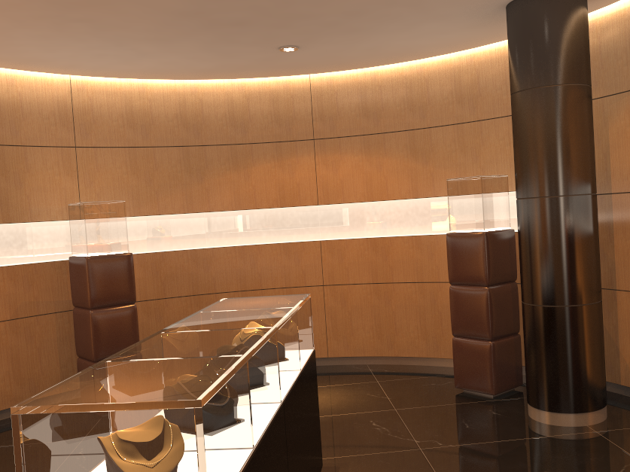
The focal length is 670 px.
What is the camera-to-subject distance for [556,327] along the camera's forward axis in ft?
16.6

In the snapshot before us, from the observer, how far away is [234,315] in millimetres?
3718

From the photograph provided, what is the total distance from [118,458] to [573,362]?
3951 millimetres

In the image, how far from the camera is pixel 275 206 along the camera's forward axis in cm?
763

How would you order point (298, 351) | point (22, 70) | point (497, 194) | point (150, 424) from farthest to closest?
point (22, 70) > point (497, 194) > point (298, 351) > point (150, 424)

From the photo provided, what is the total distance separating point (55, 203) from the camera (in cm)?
681

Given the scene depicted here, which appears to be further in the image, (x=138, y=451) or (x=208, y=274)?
(x=208, y=274)

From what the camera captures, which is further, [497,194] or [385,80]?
[385,80]

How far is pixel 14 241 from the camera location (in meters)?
6.53

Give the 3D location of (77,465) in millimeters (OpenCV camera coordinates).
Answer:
(-723, 699, 2054)

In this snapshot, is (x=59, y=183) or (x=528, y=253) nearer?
(x=528, y=253)

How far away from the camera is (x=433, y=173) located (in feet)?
23.4

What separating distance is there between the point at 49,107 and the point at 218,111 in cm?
175

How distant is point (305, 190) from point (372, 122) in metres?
1.08

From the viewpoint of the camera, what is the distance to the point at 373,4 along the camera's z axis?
16.6ft

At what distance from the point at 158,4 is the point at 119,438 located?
142 inches

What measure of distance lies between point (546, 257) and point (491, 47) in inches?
101

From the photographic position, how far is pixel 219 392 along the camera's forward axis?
2190mm

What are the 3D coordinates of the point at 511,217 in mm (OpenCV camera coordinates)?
(1960, -188, 6595)

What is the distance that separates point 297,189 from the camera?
7.62 metres

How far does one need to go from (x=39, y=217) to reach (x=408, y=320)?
3975mm

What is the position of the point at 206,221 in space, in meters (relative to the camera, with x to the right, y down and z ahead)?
(-1.22, -0.16, 7.55)

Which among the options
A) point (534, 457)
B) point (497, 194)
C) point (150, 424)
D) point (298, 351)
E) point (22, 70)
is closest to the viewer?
point (150, 424)
